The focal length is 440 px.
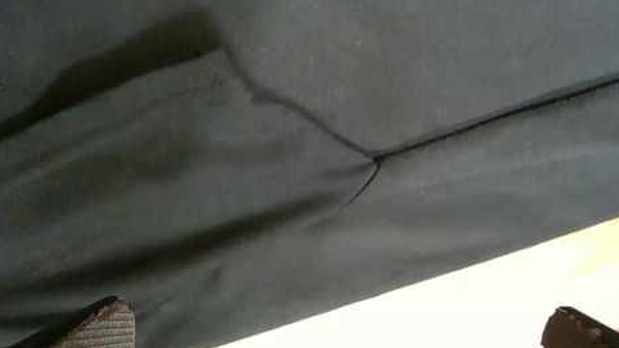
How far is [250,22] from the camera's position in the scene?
0.585 ft

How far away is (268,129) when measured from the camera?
0.654 ft

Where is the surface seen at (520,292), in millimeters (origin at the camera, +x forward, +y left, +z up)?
(284, -143, -80)

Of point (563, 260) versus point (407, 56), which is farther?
point (563, 260)

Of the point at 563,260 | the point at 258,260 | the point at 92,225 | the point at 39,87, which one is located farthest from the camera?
the point at 563,260

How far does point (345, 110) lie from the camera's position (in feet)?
0.667

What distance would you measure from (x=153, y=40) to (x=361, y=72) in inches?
3.48

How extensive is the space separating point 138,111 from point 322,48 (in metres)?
0.081

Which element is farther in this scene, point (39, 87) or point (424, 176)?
point (424, 176)

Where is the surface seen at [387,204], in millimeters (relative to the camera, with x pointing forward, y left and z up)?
(231, -42, -16)

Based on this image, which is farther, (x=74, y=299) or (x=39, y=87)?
(x=74, y=299)

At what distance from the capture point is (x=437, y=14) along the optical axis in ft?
0.634

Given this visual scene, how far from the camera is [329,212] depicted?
0.225m

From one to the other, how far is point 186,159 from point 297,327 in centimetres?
12.0

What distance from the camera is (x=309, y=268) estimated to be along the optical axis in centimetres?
23.7

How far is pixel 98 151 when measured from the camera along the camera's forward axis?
0.597ft

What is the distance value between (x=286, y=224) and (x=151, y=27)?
0.107 meters

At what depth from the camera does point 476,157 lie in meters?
0.230

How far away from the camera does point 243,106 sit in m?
0.193

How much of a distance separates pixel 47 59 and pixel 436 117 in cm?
16.9

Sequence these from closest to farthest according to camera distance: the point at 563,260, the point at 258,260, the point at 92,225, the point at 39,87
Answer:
the point at 39,87, the point at 92,225, the point at 258,260, the point at 563,260

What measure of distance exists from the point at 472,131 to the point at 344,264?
10.0cm

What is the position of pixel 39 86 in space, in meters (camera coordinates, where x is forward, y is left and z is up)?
(0.171, 0.102, 0.033)
